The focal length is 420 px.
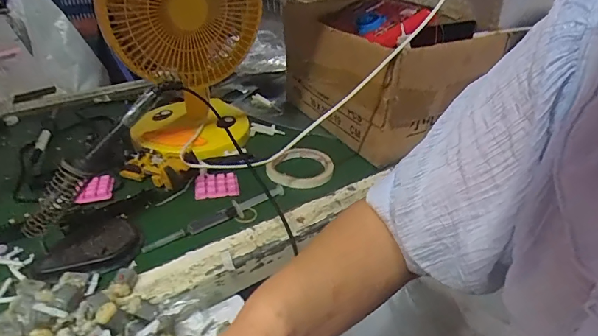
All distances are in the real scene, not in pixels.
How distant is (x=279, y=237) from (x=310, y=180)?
131 millimetres

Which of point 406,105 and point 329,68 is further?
point 329,68

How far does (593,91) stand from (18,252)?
21.87 inches

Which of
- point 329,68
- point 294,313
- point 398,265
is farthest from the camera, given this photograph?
point 329,68

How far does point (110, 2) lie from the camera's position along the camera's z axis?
0.511 metres

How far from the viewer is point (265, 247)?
1.597 feet

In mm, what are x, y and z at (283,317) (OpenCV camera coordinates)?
(-9, 91, 257)

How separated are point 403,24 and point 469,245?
48.9 cm

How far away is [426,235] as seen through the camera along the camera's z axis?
0.326 m

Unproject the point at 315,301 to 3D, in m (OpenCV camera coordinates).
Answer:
(0.011, 0.091, 0.290)

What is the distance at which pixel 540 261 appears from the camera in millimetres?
243

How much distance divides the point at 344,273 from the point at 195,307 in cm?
18.3

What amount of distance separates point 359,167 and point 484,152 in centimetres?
38.5

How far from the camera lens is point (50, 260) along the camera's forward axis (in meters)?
0.456

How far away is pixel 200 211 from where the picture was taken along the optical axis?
1.888 feet

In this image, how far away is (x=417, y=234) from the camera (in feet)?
1.082

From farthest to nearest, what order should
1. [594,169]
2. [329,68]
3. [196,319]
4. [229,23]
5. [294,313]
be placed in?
[329,68] → [229,23] → [196,319] → [294,313] → [594,169]

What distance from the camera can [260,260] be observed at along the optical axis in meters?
0.485

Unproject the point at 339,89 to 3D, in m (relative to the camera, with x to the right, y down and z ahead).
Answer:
(0.064, -0.125, 0.674)

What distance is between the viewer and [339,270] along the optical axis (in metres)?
0.317

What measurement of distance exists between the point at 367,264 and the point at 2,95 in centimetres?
79.5

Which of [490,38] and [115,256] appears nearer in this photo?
[115,256]

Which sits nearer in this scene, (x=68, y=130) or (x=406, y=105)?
(x=406, y=105)
